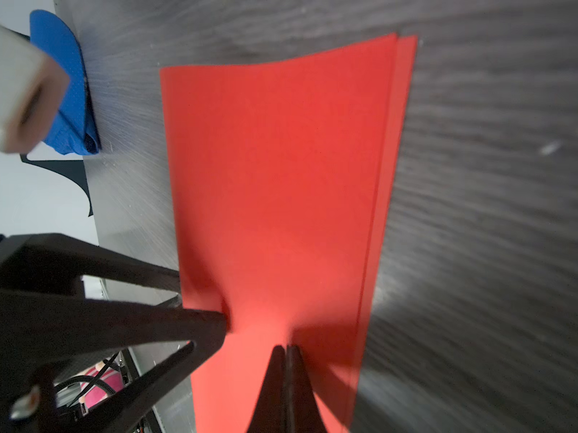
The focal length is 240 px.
farther from camera: pixel [53, 65] or pixel [193, 171]? Pixel [193, 171] is more distant.
What depth would a depth sensor at the camera report for pixel [238, 198]? Its depth is about 3.7 inches.
Tell me how far into the scene pixel [343, 266] sits, measured from the camera. The camera is 2.7 inches from pixel [343, 266].
Kindly provide the distance between pixel [206, 337] and pixel [53, 65]. It's about 4.1 inches.
